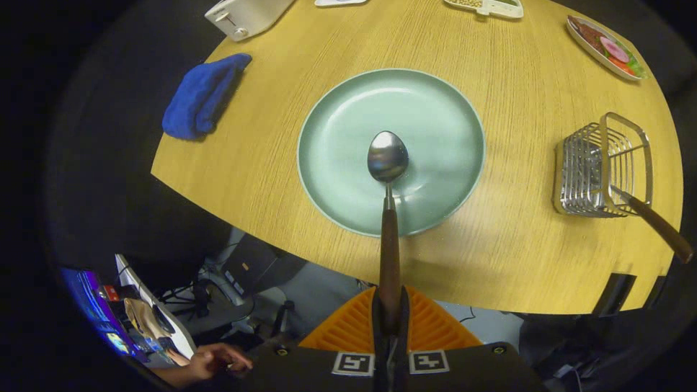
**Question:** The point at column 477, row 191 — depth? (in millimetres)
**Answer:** 221 millimetres.

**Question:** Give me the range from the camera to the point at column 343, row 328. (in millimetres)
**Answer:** 95 millimetres.

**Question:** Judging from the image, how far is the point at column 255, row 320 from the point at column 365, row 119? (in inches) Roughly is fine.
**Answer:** 56 inches.

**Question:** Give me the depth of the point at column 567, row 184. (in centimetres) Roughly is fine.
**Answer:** 16 centimetres.

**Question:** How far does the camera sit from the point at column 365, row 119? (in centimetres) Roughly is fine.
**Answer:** 27 centimetres.

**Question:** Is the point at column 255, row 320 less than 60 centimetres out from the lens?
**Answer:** No.

